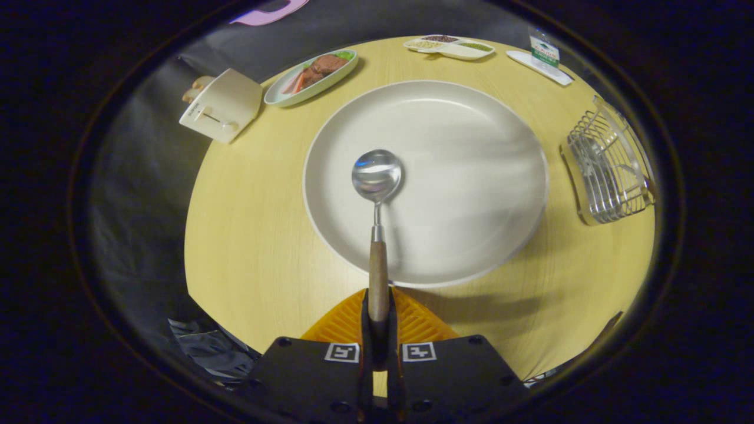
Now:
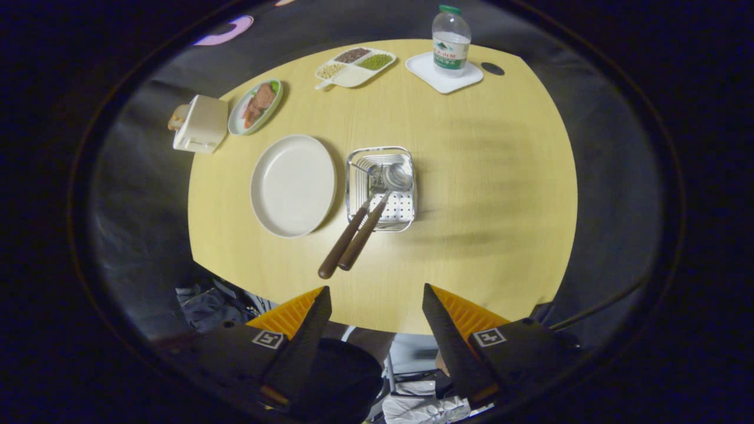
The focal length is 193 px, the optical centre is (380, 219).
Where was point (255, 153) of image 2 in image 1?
[311, 123]
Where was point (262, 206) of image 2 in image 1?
[327, 202]
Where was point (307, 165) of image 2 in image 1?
[441, 125]
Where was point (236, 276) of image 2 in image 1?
[249, 337]
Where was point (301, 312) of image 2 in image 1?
on the gripper
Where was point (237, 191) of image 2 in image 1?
[264, 183]
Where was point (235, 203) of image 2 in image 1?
[258, 204]
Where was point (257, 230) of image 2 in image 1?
[304, 258]
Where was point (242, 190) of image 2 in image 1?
[276, 180]
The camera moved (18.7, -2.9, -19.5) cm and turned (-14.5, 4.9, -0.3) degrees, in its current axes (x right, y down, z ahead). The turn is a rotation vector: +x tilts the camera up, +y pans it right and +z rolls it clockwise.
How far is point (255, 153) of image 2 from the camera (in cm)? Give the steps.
Match in image 1: (311, 123)
Lens distortion: too large to triangulate
Depth by eye ≈ 37.2 cm
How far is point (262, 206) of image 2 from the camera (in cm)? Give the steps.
Match in image 1: (327, 202)
Lens distortion: too large to triangulate
Depth by eye ≈ 35.5 cm
